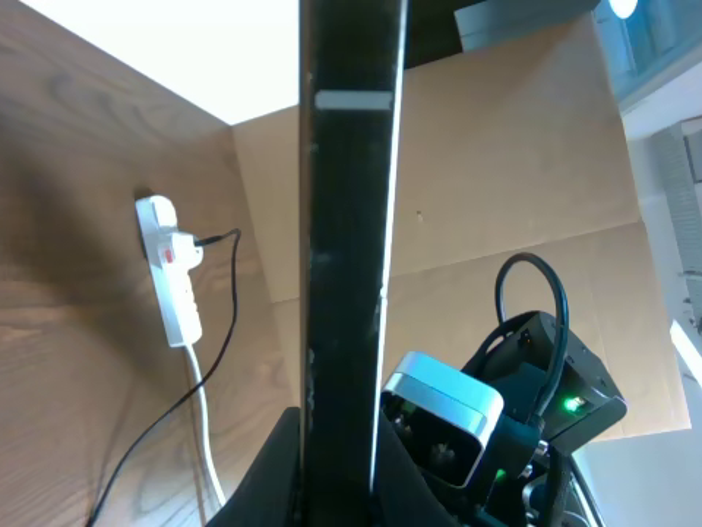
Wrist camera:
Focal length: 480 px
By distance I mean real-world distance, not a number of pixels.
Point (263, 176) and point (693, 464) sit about 376.5 cm from each other.
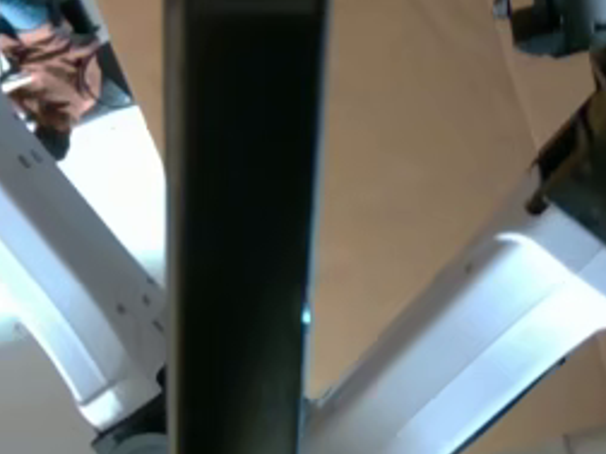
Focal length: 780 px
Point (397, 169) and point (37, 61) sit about 290.2 cm from each other.
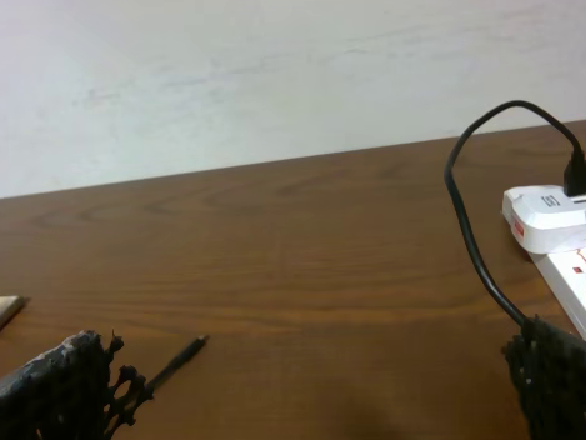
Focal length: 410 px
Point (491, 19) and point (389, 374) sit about 46.2 cm from each other.
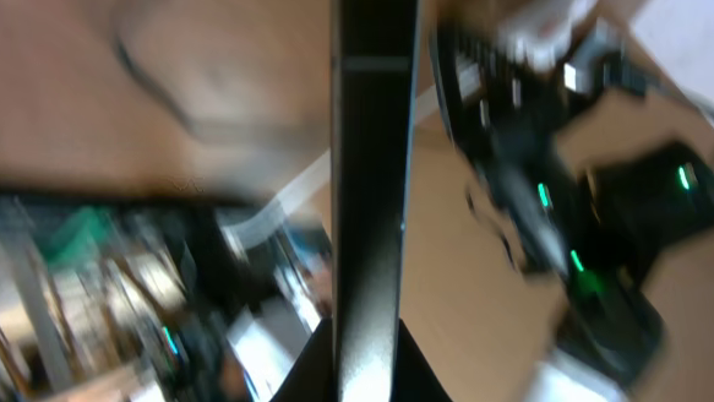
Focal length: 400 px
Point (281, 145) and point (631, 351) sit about 38.8 cm from each other.
